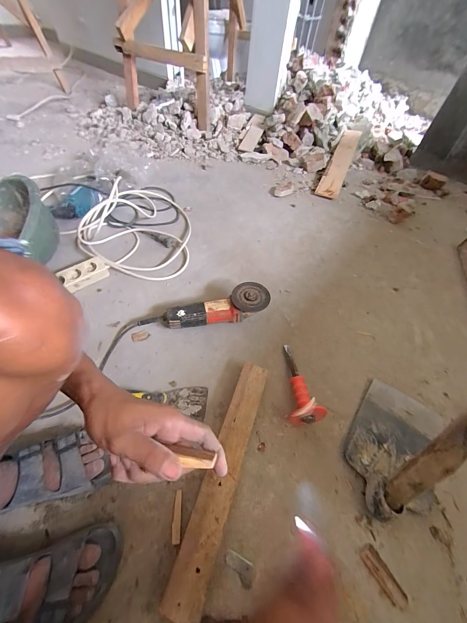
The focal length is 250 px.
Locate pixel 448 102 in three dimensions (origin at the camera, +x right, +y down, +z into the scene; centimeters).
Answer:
(101.0, -98.1, 116.0)

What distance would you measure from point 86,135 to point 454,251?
1819mm

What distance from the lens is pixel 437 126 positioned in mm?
1213

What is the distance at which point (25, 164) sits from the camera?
45.68 inches

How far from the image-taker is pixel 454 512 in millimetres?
466

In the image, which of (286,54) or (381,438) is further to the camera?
(286,54)

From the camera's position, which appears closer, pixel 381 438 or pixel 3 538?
pixel 3 538

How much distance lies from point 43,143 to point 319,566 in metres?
1.785

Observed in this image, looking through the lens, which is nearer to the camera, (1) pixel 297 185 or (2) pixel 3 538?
(2) pixel 3 538

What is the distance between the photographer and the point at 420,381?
0.615m

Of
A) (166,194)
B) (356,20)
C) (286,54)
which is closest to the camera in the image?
(166,194)

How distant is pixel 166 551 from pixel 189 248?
75.3cm

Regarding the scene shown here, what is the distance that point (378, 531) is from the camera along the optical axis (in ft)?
1.452

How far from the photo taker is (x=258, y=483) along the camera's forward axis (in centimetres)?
47.6

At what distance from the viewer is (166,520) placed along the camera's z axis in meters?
0.427

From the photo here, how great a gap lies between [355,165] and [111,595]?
1.753 m

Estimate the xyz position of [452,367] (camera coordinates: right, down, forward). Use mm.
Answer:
(582, 147, 653)

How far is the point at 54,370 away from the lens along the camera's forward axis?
0.208 metres

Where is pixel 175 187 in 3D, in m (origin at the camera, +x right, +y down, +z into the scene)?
(-0.246, -0.528, 1.051)

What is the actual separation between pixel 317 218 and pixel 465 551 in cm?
98.2

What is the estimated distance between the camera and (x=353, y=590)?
1.309 feet

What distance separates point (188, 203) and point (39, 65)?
1.527 meters

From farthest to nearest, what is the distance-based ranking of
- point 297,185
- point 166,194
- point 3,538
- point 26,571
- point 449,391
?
1. point 297,185
2. point 166,194
3. point 449,391
4. point 3,538
5. point 26,571
